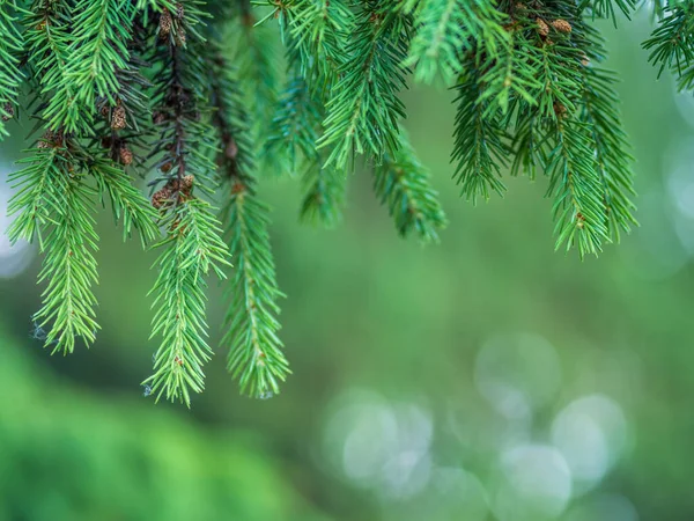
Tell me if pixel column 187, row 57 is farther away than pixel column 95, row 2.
yep
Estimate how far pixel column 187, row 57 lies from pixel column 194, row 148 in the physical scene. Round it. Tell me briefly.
As the crow flies, pixel column 194, row 148 to pixel column 187, row 57 is 2 inches.
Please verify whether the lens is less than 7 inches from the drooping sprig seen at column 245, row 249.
nope
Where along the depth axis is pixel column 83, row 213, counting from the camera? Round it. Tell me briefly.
Seen from the camera, pixel column 83, row 213 lies at a depth of 14 inches.
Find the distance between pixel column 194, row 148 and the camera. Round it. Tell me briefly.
Relative to the camera, pixel column 194, row 148 sits at a depth of 15 inches.
